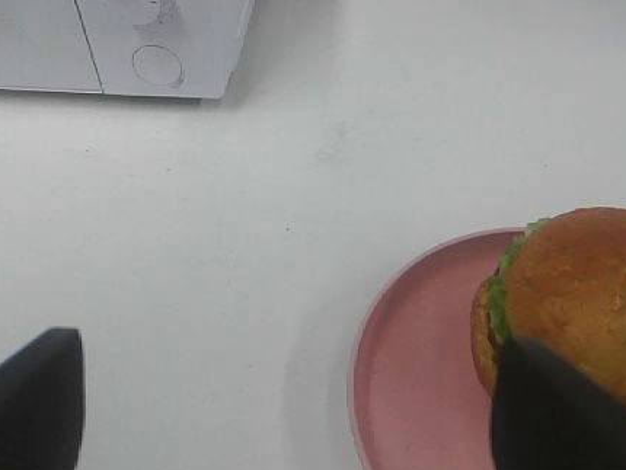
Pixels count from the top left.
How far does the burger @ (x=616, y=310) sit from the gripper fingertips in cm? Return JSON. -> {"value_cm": 22.1}
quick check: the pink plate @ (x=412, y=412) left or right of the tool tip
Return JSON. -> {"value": "right"}
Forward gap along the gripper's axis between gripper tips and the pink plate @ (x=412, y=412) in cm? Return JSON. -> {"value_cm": 20.8}
